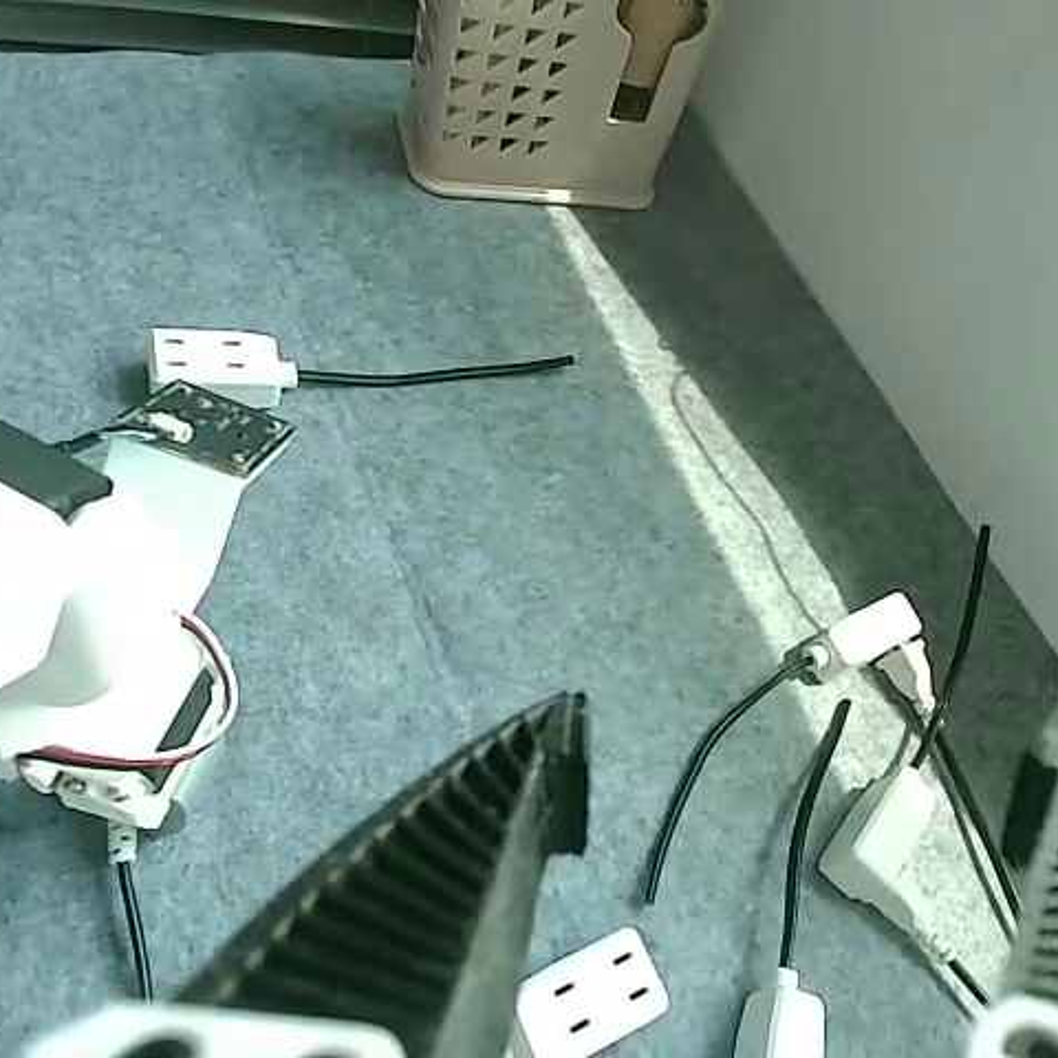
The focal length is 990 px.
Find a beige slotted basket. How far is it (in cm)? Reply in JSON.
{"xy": [549, 98], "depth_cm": 49.8}
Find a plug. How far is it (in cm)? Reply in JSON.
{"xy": [783, 1023], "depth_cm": 32.9}
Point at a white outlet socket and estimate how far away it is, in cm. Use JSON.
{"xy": [596, 992], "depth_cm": 32.0}
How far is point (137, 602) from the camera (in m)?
0.23
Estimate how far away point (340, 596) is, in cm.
38.7
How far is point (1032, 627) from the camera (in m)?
0.50
